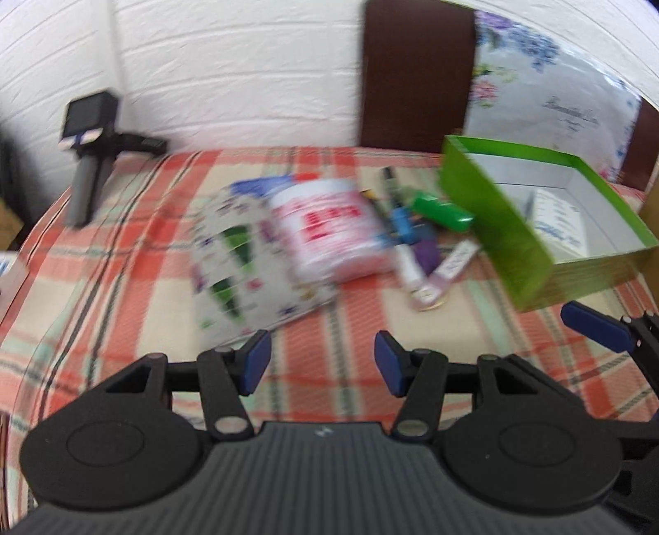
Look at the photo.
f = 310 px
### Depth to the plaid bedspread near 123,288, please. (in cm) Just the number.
23.7

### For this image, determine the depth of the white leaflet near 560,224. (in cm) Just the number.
26.5

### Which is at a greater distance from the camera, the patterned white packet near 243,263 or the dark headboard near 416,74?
dark headboard

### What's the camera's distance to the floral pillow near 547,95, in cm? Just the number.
34.9

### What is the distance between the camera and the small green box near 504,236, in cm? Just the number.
24.1

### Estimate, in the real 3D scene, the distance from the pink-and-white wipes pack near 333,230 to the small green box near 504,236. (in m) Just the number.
0.156

